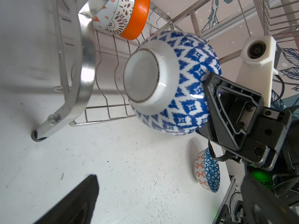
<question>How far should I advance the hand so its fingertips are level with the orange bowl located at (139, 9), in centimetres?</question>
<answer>19.3 centimetres</answer>
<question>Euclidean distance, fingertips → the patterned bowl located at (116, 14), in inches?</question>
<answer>8.4 inches</answer>
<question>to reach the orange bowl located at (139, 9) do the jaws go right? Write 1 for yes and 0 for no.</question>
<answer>0</answer>
